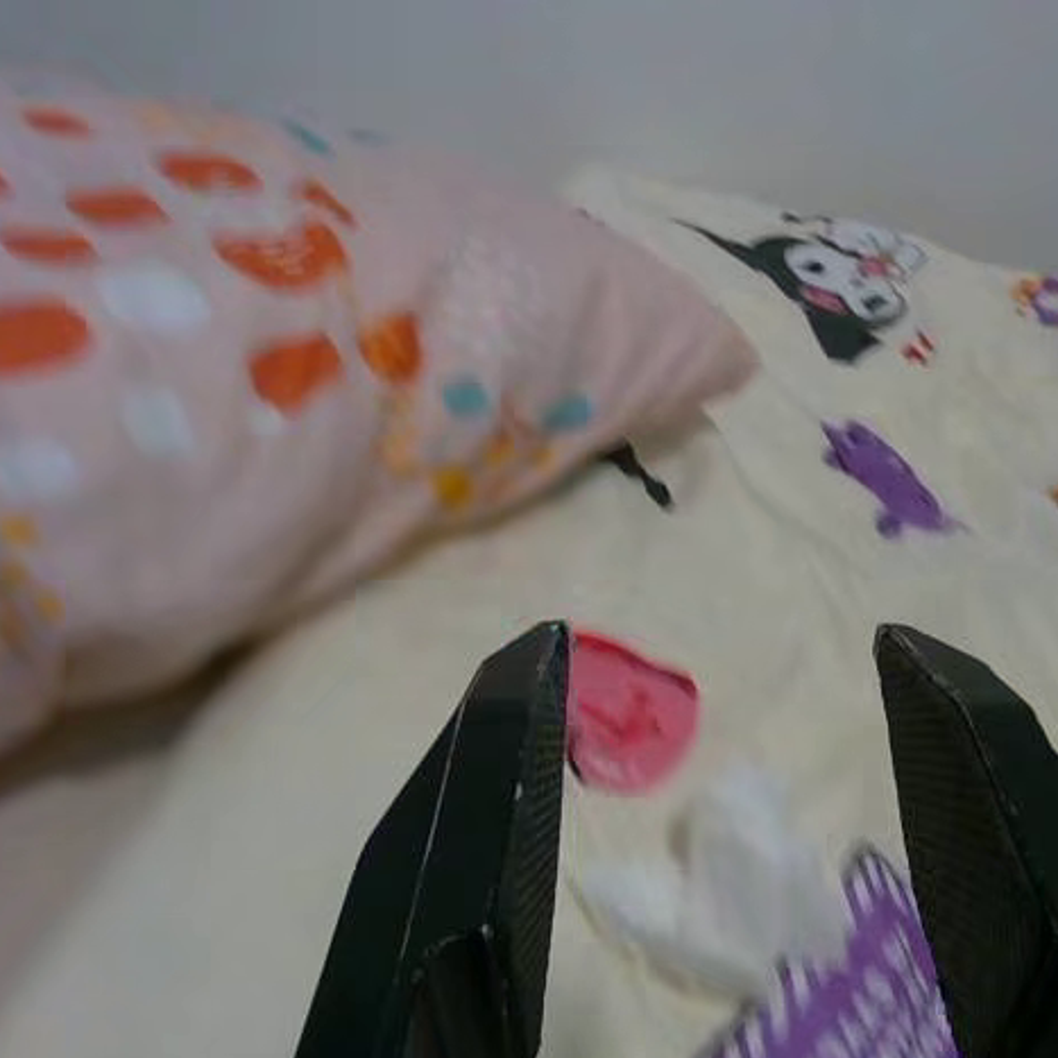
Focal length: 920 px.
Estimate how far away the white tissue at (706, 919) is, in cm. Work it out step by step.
Real size ≈ 6.2 cm
Endpoints: (649, 960), (810, 846)
Size in pixels = √((810 − 649)² + (960 − 846)²) = 197 px
Depth = focal length × real size / size in pixels = 920 × 6.2 / 197 = 29.0 cm
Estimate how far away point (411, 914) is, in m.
0.068
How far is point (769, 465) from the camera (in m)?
0.528
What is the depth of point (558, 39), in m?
0.804
